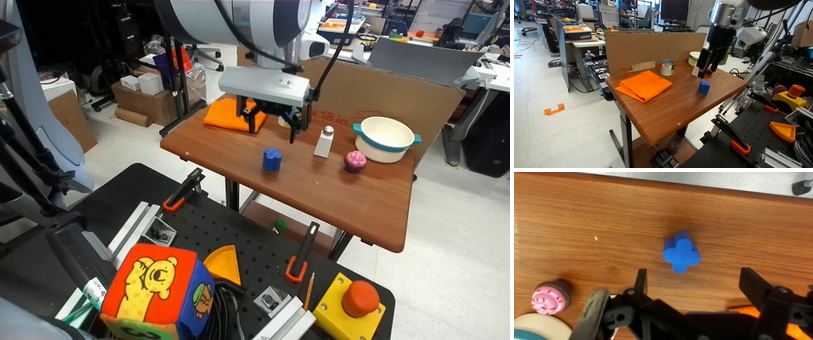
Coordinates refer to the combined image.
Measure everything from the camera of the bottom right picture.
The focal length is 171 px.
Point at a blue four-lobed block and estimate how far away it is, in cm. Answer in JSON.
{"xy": [681, 254], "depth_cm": 19.9}
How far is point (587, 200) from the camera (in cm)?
21.3
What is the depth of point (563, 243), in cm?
23.8
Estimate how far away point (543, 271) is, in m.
0.26
